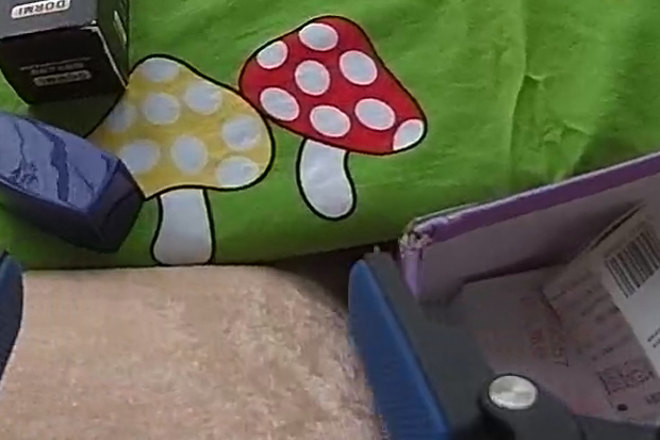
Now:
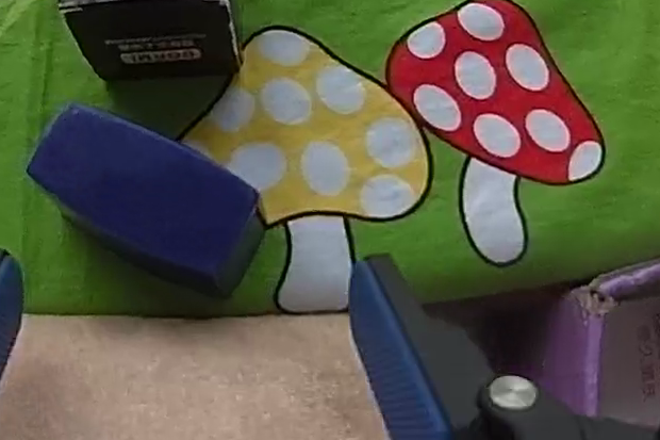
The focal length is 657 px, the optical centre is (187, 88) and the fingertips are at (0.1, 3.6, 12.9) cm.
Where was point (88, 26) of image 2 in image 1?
[7, 56]
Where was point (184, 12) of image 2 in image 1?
[71, 40]
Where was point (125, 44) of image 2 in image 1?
[34, 69]
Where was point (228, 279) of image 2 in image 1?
[116, 239]
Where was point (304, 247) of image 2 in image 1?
[172, 213]
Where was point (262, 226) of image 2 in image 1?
[141, 199]
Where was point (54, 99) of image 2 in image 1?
out of view
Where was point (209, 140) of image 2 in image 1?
[103, 141]
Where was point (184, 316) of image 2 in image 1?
[83, 268]
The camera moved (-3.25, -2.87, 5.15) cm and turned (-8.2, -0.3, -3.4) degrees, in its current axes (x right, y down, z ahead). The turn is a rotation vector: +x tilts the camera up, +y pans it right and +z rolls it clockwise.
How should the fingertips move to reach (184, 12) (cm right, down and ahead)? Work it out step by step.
Same point in image 1: (71, 40)
Lens distortion: small
With the camera's turn undone = (71, 40) rotated by (8.2, 0.3, 3.4) degrees = (78, -63)
Disparity in x = 78 - 184 = -106 px
Pixels from centre = 78 - 187 = -109 px
Depth = (focal length * move right - pixels from centre * move ahead) / disparity = (657 * (-3.25) - (-109) * 5.15) / (-106) = (-2135.25 - (-561.35)) / (-106) = -1573.9 / (-106) = 14.8 cm
Right of the camera = (x - centre x) * depth / focal length = (184 - 187) * 14.8 / 657 = -0.1 cm
Down from the camera = (y - centre y) * depth / focal length = (12 - 88) * 14.8 / 657 = -1.7 cm
Offset = (right, down, depth) - fingertips = (-0.1, -1.7, 14.8) - (0.1, 3.6, 12.9) = (-0.2, -5.3, 1.9) cm
Between the fingers? no
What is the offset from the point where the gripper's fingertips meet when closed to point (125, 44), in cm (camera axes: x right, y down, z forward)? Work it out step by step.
Same point in image 1: (34, 69)
Lens distortion: small
With the camera's turn undone = (34, 69) rotated by (8.2, 0.3, 3.4) degrees = (40, -35)
Disparity in x = 40 - 125 = -85 px
Pixels from centre = 40 - 187 = -147 px
Depth = (focal length * move right - pixels from centre * move ahead) / disparity = (657 * (-3.25) - (-147) * 5.15) / (-85) = (-2135.25 - (-757.05)) / (-85) = -1378.2 / (-85) = 16.2 cm
Right of the camera = (x - centre x) * depth / focal length = (125 - 187) * 16.2 / 657 = -1.5 cm
Down from the camera = (y - centre y) * depth / focal length = (44 - 88) * 16.2 / 657 = -1.1 cm
Offset = (right, down, depth) - fingertips = (-1.5, -1.1, 16.2) - (0.1, 3.6, 12.9) = (-1.6, -4.7, 3.3) cm
Between the fingers? no
